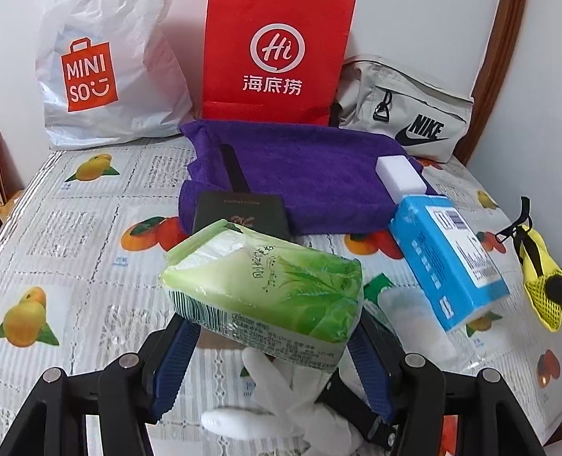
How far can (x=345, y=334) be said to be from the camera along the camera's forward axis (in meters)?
0.084

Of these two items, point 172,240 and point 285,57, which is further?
point 285,57

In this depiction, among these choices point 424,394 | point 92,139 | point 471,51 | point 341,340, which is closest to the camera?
point 424,394

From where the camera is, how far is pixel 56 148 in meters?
0.344

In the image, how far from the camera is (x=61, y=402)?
0.152 feet

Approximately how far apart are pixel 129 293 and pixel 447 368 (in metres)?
0.313

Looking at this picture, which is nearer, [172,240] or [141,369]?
[141,369]

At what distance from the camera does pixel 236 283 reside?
3.65 inches

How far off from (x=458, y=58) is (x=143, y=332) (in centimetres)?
86.1

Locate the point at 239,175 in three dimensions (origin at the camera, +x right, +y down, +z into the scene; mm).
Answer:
(-55, -70, 362)

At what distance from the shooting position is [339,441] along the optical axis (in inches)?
5.79

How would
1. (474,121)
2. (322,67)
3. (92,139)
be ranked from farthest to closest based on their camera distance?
(474,121) > (322,67) > (92,139)

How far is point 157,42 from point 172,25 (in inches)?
6.47

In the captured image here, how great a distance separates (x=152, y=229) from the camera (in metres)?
0.277

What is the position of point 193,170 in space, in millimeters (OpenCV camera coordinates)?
(-103, -69, 316)

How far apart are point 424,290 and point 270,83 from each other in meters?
0.379

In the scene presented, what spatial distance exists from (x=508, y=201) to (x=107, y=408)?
85.8 cm

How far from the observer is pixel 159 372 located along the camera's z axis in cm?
6.9

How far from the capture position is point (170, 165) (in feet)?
1.195

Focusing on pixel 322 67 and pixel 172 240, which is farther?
pixel 322 67

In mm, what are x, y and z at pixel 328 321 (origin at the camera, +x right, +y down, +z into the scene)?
(15, 30, 86)

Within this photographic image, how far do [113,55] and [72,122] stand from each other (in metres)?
0.129

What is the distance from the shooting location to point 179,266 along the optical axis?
3.86 inches
